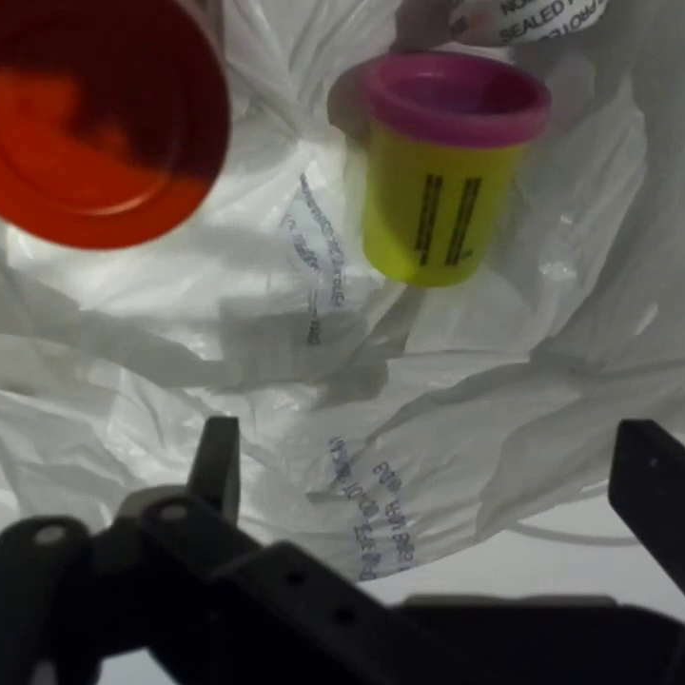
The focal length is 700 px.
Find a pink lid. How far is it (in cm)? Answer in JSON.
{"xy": [461, 125], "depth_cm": 17.3}
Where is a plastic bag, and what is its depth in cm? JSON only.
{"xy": [541, 410], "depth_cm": 24.6}
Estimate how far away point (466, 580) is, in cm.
35.4
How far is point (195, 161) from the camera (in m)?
0.11
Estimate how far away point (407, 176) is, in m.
0.19
